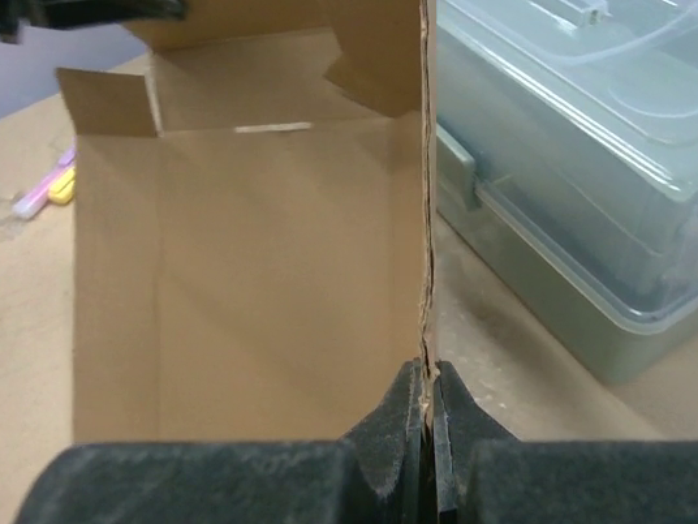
Measured in 3D, the distance from pixel [124, 222] to pixel [586, 141] is 12.7 inches.
From the viewpoint of this photo, pixel [468, 67] is 15.0 inches away.
The estimated depth of pixel [124, 222] from the camera is 17.0 inches.
The z-distance from the camera to pixel [255, 22] is 15.4 inches.
The Euclidean distance from pixel [564, 295] to pixel [255, 22] measures 11.2 inches.
